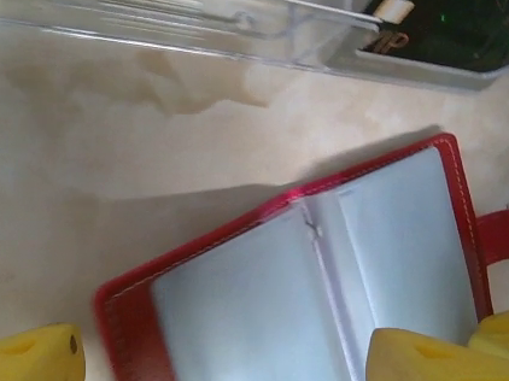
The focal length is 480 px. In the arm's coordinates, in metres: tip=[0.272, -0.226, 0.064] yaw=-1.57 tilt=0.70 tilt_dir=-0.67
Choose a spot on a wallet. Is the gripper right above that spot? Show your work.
Wallet: pixel (237, 335)
Going straight down, the gripper lands at: (150, 308)
Gap right in the picture ≈ 0.026 m
Gap up in the picture ≈ -0.010 m
Picture right, in the arm's axes = (cos(yaw), sin(yaw)) = (cos(-1.57), sin(-1.57)) = (0.001, -1.000)
Picture up, in the arm's axes = (-sin(yaw), cos(yaw)) = (1.000, 0.001)
Move = gap right * picture right + gap up * picture up = 0.026 * (0.001, -1.000) + (-0.010) * (1.000, 0.001) = (-0.010, -0.026) m
Target = tip + move = (0.272, -0.226) + (-0.010, -0.026) = (0.262, -0.252) m
Length of the move = sqrt((-0.010)^2 + (-0.026)^2) = 0.028 m
Lined up (within 0.02 m)? 0.028 >= 0.02, so no
